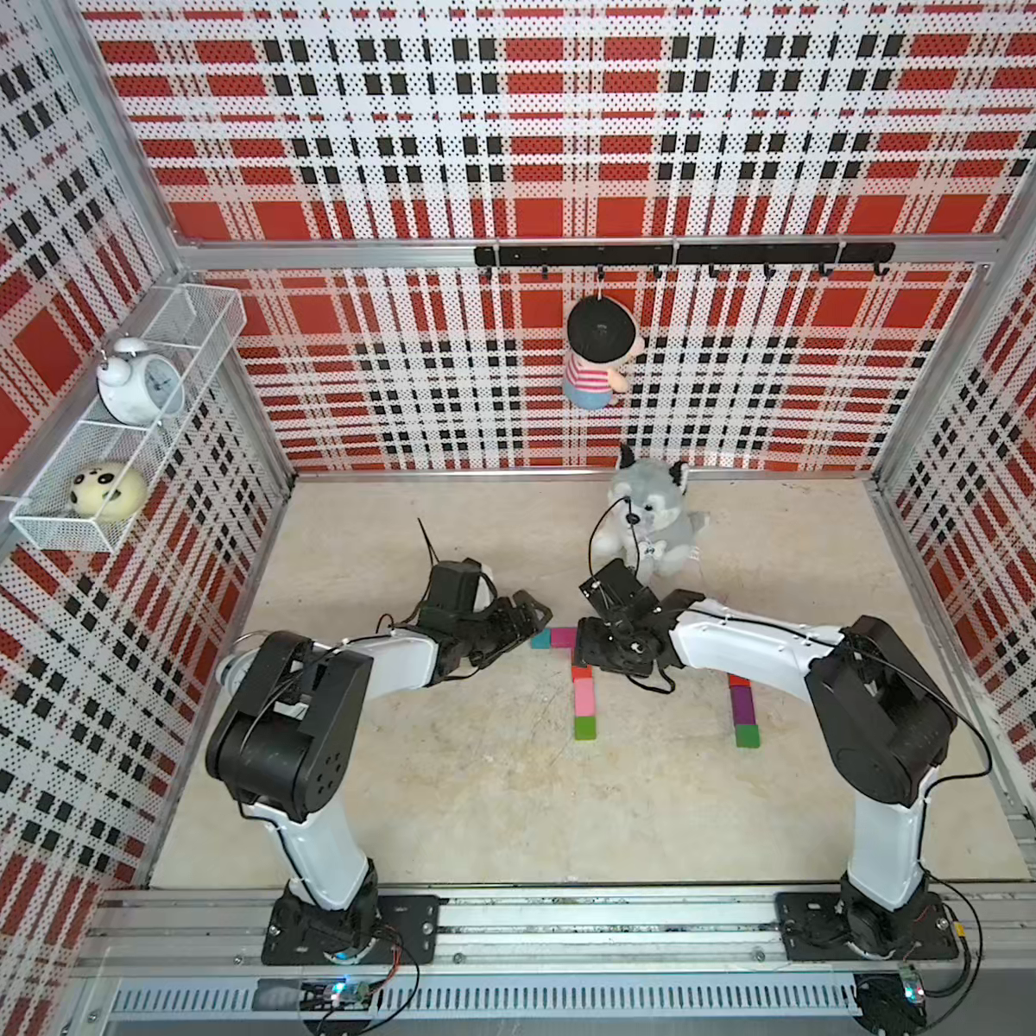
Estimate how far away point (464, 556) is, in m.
1.11
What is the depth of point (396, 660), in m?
0.63
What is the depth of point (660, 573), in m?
1.07
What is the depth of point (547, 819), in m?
0.84
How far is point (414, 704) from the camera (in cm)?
93.9
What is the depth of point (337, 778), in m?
0.52
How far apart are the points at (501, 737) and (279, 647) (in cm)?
45.3
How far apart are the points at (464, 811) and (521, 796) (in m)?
0.08
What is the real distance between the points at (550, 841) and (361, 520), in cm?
66.4
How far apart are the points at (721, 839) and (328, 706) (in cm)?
57.4
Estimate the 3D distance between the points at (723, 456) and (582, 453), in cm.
28.6
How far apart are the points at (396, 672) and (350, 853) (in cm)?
18.6
